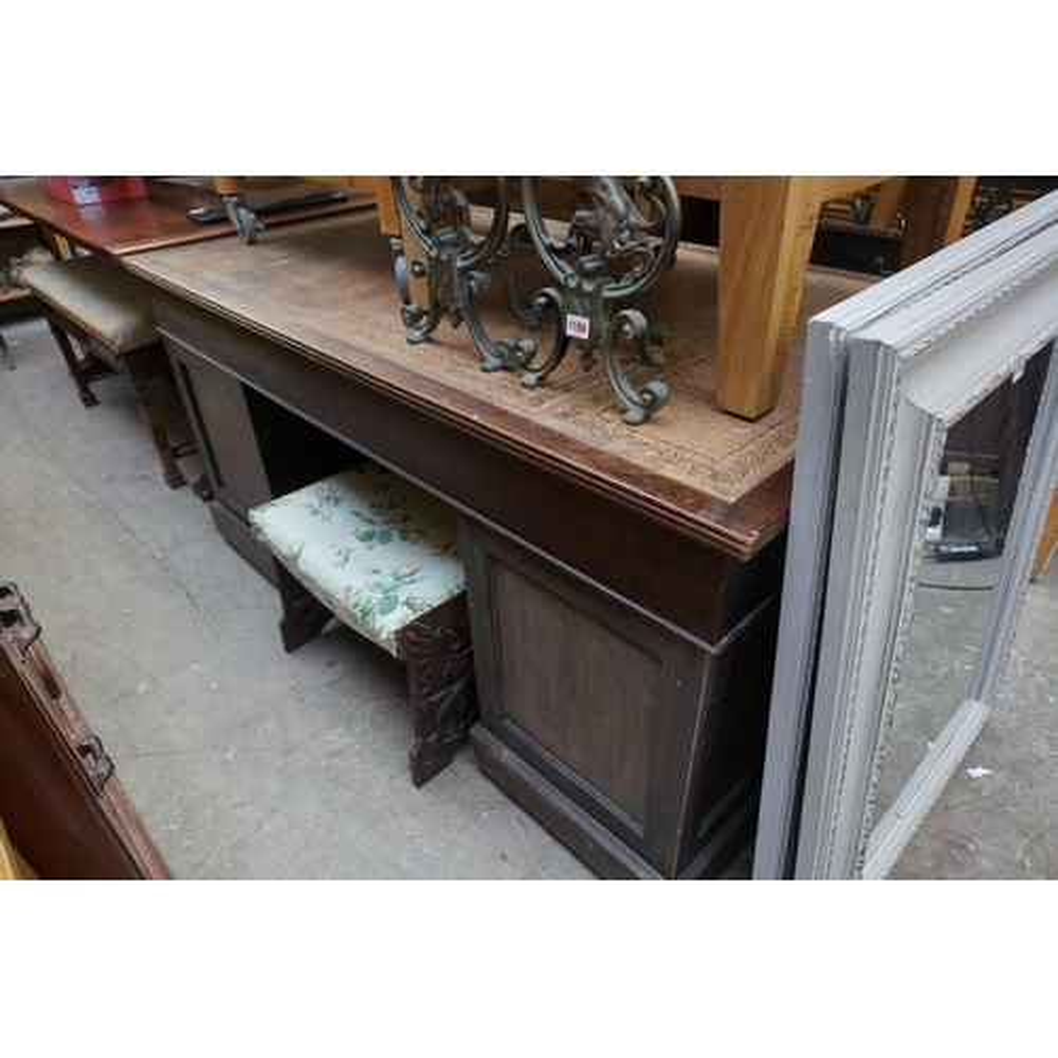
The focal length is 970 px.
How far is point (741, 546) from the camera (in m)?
1.076
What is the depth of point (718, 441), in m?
1.231
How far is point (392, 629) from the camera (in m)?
1.658
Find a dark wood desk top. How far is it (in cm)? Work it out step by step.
Position in the image: (494, 407)
Opposite edges: (138, 254), (786, 477)
Size in the image = sqrt((786 - 138)^2 + (477 - 254)^2) = 685 px
Physical size ≈ 98.0 cm
Distance = focal length * physical size / size in the image = 970 * 98.0 / 685 = 138.8 cm
